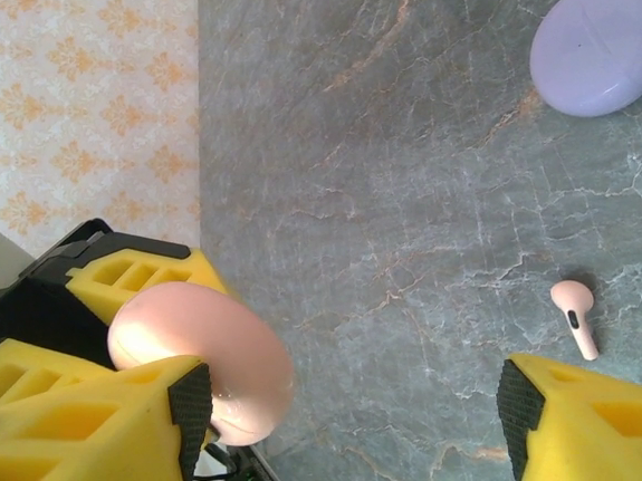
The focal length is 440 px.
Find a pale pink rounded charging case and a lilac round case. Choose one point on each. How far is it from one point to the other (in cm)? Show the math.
Pale pink rounded charging case: pixel (174, 318), depth ≈ 9.6 cm
Lilac round case: pixel (601, 48), depth ≈ 15.4 cm
Offset across the image ≈ 15.1 cm
Depth offset = 15.4 - 9.6 = 5.8 cm
Straight-line distance = √(offset across the image² + depth offset²) = √(15.1² + 5.8²) = 16.2 cm
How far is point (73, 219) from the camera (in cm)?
62.7
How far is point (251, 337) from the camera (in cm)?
10.0
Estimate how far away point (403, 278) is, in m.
0.28
